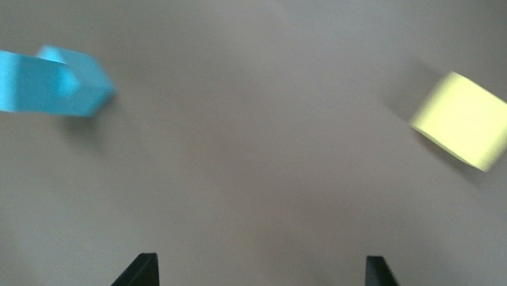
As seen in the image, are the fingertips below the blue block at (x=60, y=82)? Yes.
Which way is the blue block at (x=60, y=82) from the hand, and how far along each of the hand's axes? The blue block at (x=60, y=82) is 10.2 inches left, 3.6 inches up and 10.6 inches forward.
